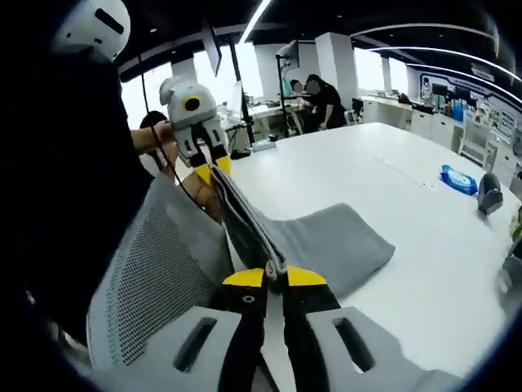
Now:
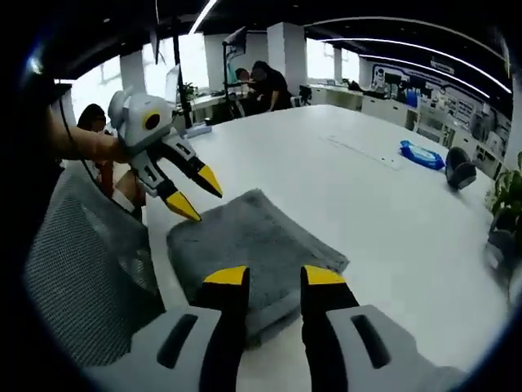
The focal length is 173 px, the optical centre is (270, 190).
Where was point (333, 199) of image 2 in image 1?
[376, 218]
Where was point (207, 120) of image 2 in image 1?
[271, 136]
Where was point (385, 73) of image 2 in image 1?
[431, 83]
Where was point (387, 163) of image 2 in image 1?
[427, 188]
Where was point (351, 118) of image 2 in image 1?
[400, 138]
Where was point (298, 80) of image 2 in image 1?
[350, 92]
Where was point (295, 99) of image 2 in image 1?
[348, 113]
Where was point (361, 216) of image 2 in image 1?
[396, 234]
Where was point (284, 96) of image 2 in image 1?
[338, 111]
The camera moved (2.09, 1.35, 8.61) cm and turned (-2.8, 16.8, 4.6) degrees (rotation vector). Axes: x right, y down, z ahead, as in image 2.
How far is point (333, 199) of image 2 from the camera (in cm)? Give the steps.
Match in image 1: (376, 218)
Lens distortion: too large to triangulate
Estimated depth ≈ 30.0 cm
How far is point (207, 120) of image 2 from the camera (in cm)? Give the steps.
Match in image 1: (271, 136)
Lens distortion: too large to triangulate
Estimated depth ≈ 67.3 cm
